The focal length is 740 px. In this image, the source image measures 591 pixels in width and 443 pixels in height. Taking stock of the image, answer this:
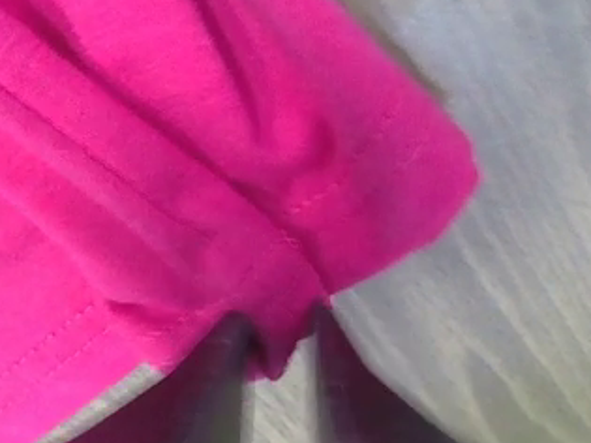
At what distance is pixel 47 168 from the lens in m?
0.140

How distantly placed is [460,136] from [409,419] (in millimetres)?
66

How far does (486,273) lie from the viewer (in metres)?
0.163

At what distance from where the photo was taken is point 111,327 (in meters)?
0.166

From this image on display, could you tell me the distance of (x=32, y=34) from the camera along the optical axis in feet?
0.425

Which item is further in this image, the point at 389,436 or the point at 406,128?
the point at 406,128

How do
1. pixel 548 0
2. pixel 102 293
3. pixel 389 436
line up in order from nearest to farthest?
pixel 389 436, pixel 548 0, pixel 102 293

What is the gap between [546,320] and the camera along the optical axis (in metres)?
0.171

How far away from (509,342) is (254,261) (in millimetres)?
68

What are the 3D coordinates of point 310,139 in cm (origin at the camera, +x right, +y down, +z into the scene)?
(0.3, -1.5, 13.7)

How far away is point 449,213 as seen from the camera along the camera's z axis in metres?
0.145

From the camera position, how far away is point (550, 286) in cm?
16.6

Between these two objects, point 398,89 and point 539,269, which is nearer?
point 398,89

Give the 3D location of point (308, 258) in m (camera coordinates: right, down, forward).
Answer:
(0.003, 0.007, 0.150)

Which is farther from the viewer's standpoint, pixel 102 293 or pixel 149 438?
pixel 102 293

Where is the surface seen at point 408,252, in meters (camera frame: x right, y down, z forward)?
(0.023, 0.006, 0.151)

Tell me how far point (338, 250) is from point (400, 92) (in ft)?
0.113

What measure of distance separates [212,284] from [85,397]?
0.053 metres

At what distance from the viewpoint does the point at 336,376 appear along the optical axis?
0.102 meters

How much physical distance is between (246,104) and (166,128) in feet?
0.052

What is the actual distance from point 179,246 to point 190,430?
6.5 cm

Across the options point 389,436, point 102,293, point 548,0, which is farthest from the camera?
point 102,293

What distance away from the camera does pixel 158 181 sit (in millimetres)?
140
